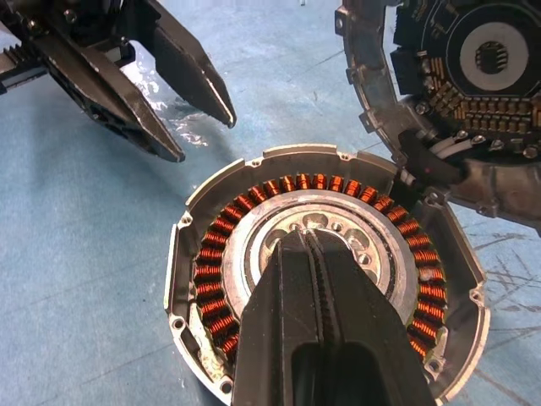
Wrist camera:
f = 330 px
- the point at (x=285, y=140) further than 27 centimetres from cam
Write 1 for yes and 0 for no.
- 0
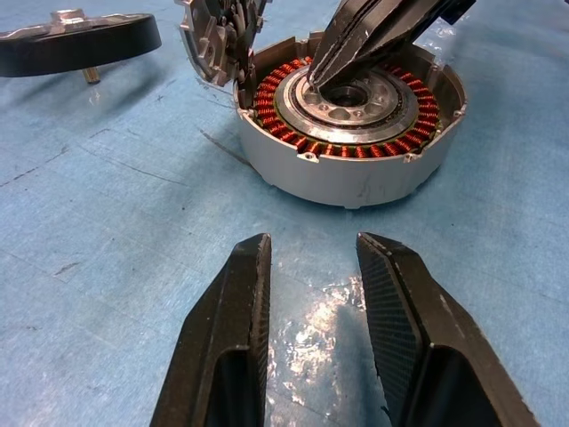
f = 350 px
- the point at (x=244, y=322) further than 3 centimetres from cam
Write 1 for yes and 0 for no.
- 1
